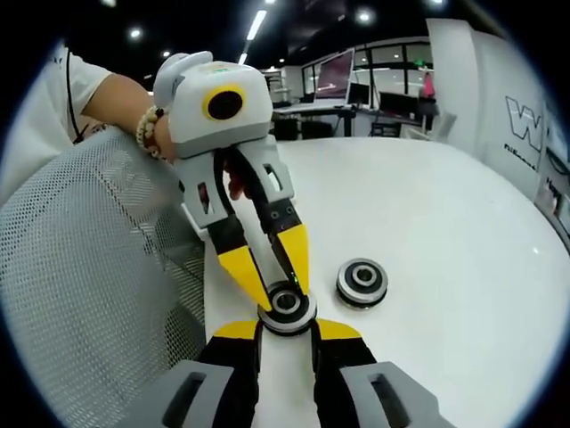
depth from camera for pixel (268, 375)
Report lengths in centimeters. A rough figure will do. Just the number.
10

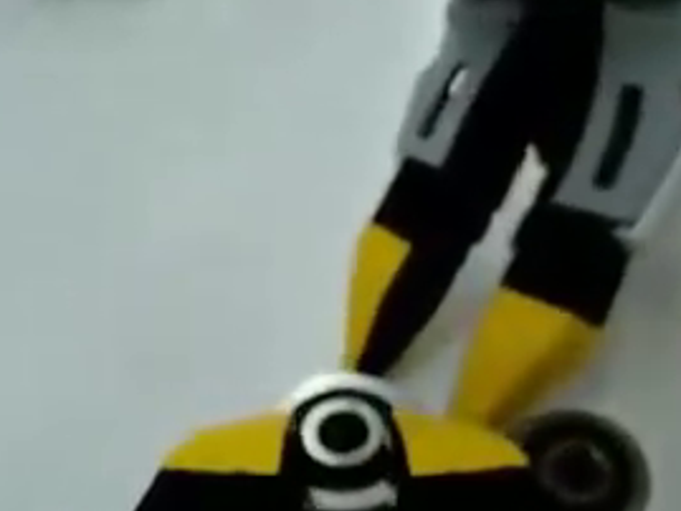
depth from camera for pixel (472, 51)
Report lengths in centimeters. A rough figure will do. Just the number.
15

